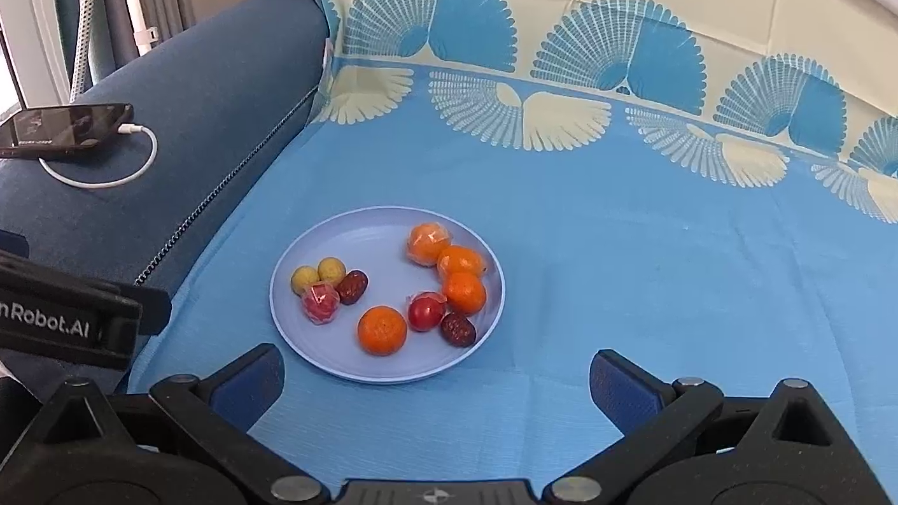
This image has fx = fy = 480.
Q1. If I flick the phone sideways toward whichever left-or-right border of the image is closest, does it go left or right?
A1. Left

Q2. Would panning the wrist camera slightly left bring the phone nearer the image centre?
A2. Yes

